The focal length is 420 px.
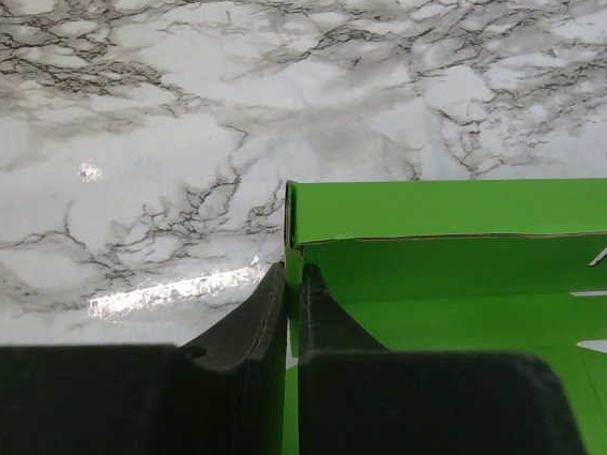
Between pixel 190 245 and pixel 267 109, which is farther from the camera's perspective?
pixel 267 109

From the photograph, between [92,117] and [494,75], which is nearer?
[92,117]

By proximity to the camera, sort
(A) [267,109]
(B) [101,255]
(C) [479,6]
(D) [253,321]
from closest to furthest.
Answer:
(D) [253,321]
(B) [101,255]
(A) [267,109]
(C) [479,6]

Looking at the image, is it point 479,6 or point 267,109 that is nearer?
point 267,109

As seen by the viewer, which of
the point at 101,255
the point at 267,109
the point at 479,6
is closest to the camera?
the point at 101,255

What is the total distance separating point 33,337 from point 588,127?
1.120 ft

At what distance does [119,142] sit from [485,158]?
215 mm

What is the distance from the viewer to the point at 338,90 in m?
0.25

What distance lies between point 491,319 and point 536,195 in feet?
0.27

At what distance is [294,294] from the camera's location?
0.429 ft

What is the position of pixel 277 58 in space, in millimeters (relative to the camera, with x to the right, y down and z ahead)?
(-16, -104, 256)

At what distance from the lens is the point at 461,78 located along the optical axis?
0.26m

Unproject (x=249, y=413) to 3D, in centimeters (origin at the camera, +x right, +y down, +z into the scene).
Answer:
(-0.7, 2.5, 5.7)

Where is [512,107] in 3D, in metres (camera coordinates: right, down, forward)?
(0.132, -0.076, 0.259)

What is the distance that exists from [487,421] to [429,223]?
0.09 metres

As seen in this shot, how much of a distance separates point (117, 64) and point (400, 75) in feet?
0.56

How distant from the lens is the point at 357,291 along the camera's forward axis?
0.18 meters

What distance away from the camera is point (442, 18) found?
0.887ft

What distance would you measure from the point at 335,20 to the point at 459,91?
0.09 metres

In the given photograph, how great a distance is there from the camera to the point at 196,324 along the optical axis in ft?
0.72

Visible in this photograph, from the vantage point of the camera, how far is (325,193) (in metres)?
0.12

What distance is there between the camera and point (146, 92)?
246mm

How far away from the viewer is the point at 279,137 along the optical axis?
0.803 feet
